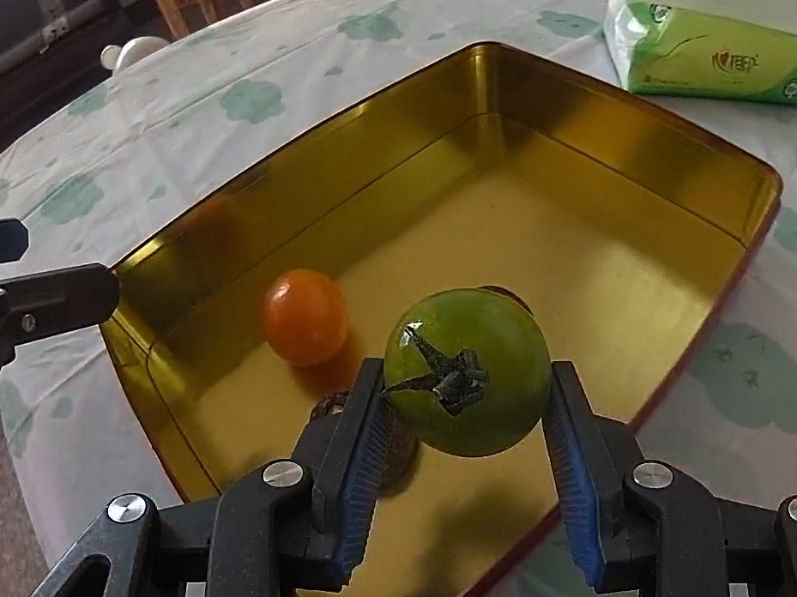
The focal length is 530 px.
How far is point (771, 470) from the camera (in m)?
0.156
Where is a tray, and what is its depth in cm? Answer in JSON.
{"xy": [498, 165], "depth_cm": 27.5}
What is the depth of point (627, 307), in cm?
21.1
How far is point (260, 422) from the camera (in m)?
0.184
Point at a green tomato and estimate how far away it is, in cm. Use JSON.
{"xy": [469, 366], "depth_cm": 10.0}
